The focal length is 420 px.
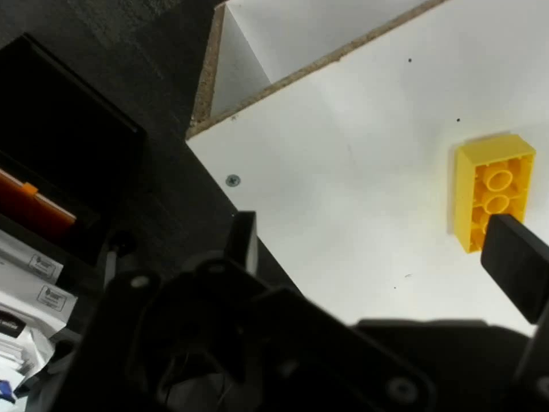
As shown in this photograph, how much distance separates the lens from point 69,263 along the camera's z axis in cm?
74.0

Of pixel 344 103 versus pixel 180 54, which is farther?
pixel 180 54

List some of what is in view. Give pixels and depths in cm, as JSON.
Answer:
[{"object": "dark bin", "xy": [31, 115], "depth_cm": 84.4}, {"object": "yellow block", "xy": [494, 192], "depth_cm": 20.9}]

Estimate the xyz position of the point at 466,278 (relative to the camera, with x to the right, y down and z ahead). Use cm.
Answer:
(12.8, 4.9, 27.5)

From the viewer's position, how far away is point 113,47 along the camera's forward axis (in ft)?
2.958

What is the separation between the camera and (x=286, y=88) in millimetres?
197

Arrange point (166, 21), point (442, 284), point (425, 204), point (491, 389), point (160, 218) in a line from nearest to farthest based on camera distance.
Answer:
point (491, 389) → point (425, 204) → point (442, 284) → point (166, 21) → point (160, 218)

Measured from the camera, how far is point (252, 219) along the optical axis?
0.494ft

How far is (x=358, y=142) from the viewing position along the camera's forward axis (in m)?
0.215

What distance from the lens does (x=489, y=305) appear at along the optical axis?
0.956 feet

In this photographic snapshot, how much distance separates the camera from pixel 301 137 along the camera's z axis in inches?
8.30

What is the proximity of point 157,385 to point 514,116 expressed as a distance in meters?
0.209

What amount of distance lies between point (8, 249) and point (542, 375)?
2.487ft

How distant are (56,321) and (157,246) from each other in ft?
1.931

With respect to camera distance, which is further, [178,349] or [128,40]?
[128,40]

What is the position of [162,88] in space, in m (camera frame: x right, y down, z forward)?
(-0.252, -0.265, 0.958)

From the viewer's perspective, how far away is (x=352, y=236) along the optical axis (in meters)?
0.249

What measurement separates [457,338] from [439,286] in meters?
0.202
